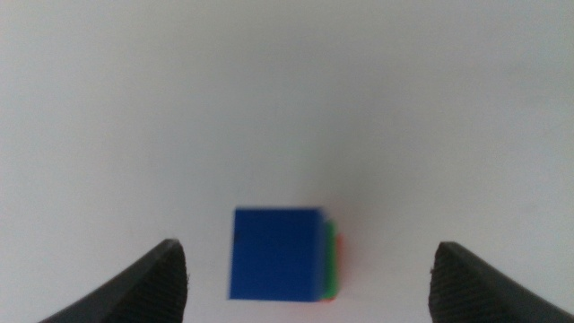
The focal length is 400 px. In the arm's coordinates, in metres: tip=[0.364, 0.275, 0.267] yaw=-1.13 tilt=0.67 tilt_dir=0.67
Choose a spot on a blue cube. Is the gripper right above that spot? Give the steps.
Blue cube: pixel (278, 261)
Going straight down, the gripper lands at: (345, 282)
Gap right in the picture: about -0.028 m
Gap up in the picture: about 0.010 m
Picture right, in the arm's axes = (cos(yaw), sin(yaw)) = (cos(-1.13), sin(-1.13)) = (0.427, -0.904)
Picture up, in the arm's axes = (-sin(yaw), cos(yaw)) = (0.904, 0.427)
Move = gap right * picture right + gap up * picture up = -0.028 * (0.427, -0.904) + 0.010 * (0.904, 0.427) = (-0.003, 0.030) m
New position = tip + move = (0.364, 0.275) + (-0.003, 0.030) = (0.361, 0.305) m
Distance to move = sqrt((-0.003)^2 + 0.030^2) = 0.030 m
Lined up (within 0.02 m)? 0.030 >= 0.02, so no
